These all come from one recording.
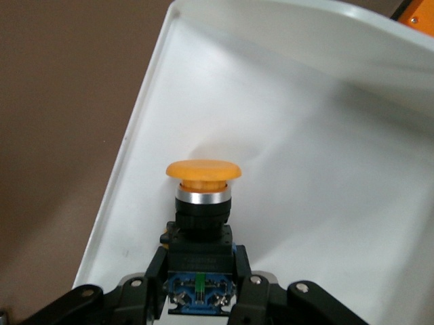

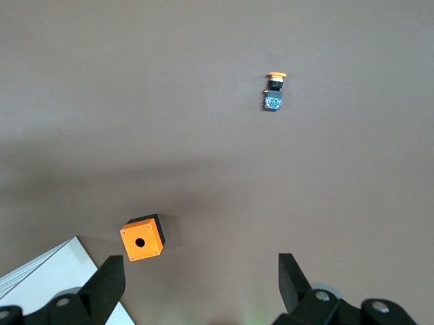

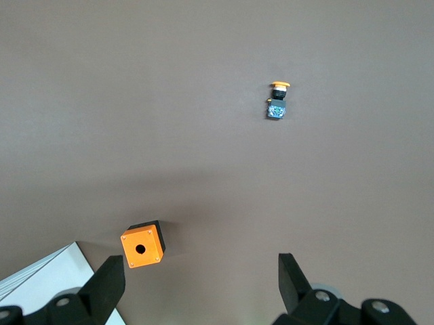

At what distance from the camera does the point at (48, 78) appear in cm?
58.9

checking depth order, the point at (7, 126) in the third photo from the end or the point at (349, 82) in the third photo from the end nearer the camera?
point at (349, 82) in the third photo from the end

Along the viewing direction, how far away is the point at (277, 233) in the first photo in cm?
21.6

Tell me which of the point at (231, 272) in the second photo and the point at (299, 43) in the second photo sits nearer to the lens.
point at (299, 43) in the second photo

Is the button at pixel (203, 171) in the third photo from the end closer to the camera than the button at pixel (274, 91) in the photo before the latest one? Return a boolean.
true

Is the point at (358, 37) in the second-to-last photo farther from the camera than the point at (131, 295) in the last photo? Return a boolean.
false

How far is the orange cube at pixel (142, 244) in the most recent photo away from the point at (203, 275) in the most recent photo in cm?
17.9

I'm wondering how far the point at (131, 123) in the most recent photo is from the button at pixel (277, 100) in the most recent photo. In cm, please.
33.0

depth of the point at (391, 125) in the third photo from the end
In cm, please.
19.9

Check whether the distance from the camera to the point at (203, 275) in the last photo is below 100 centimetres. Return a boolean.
true

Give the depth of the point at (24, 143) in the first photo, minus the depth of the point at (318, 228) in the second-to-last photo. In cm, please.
-27.5

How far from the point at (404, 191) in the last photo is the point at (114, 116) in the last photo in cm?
70.3

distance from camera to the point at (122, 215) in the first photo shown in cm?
19.5

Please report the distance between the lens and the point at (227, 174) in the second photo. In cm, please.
61.6

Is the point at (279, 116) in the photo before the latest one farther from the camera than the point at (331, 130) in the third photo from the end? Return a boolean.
true

